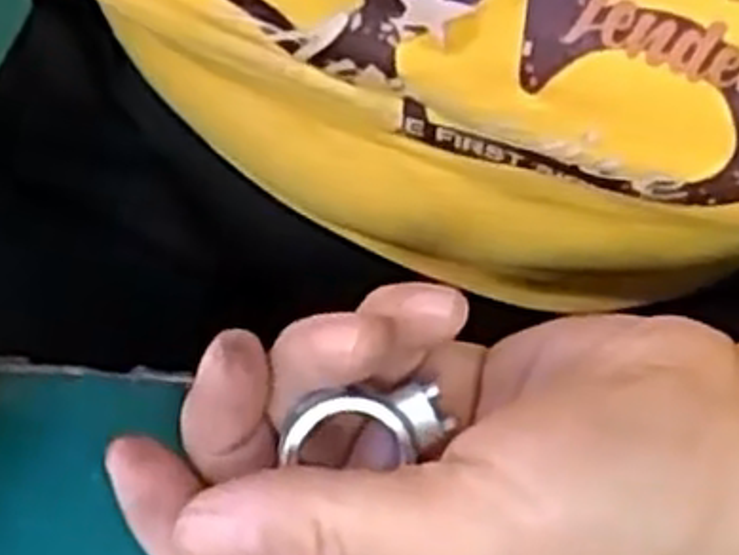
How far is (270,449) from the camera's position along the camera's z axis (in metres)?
0.250

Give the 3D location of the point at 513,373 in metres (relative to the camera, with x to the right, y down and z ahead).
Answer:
(0.030, 0.020, 0.253)

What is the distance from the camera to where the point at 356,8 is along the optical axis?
24.2 centimetres

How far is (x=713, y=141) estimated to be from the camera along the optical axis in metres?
0.231

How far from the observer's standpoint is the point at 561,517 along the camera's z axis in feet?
0.673

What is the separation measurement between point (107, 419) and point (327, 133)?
86 mm

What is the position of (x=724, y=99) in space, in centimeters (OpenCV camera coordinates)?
(6.5, -3.2, 22.4)

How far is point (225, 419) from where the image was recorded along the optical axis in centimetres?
24.3

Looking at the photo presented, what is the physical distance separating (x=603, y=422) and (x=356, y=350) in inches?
1.85

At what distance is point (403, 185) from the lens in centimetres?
31.5

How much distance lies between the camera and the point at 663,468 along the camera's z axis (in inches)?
8.26

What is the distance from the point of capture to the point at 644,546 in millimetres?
208

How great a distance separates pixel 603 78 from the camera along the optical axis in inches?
9.12

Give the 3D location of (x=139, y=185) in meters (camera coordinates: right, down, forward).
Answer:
(-0.077, -0.031, 0.428)
